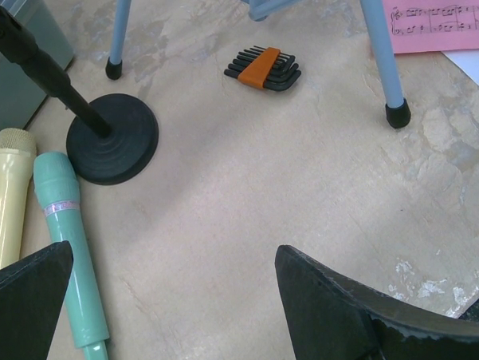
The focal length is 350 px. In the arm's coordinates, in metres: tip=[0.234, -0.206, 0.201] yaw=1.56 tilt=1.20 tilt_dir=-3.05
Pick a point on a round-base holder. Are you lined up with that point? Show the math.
Round-base holder: at (115, 148)
Spot straight below the gripper: (234, 286)
Offset right in the picture ≈ -0.121 m
Offset up in the picture ≈ 0.146 m
Picture right, in the arm's axes = (cos(yaw), sin(yaw)) = (cos(1.56), sin(1.56)) = (0.011, 1.000)
Picture up, in the arm's axes = (-sin(yaw), cos(yaw)) = (-1.000, 0.011)
Move = offset right · picture right + offset up · picture up = -0.121 · (0.011, 1.000) + 0.146 · (-1.000, 0.011) = (-0.147, -0.119) m
New position = tip + move = (0.234, -0.206) + (-0.147, -0.119) = (0.087, -0.325) m
Distance to move = √((-0.147)² + (-0.119)²) = 0.189 m
Lined up (within 0.02 m)? 0.189 ≥ 0.02, so no
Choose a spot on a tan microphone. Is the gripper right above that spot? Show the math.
Tan microphone: at (7, 199)
Spot straight below the gripper: (234, 286)
Offset right in the picture ≈ -0.236 m
Offset up in the picture ≈ 0.090 m
Picture right, in the arm's axes = (cos(yaw), sin(yaw)) = (cos(1.56), sin(1.56)) = (0.011, 1.000)
Picture up, in the arm's axes = (-sin(yaw), cos(yaw)) = (-1.000, 0.011)
Move = offset right · picture right + offset up · picture up = -0.236 · (0.011, 1.000) + 0.090 · (-1.000, 0.011) = (-0.093, -0.235) m
New position = tip + move = (0.234, -0.206) + (-0.093, -0.235) = (0.141, -0.441) m
Distance to move = √((-0.093)² + (-0.235)²) = 0.253 m
Lined up (within 0.02 m)? 0.253 ≥ 0.02, so no
